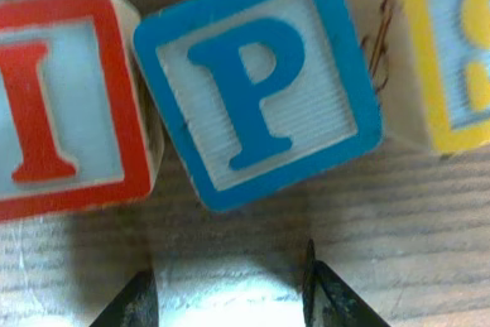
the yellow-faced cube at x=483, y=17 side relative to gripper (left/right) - right
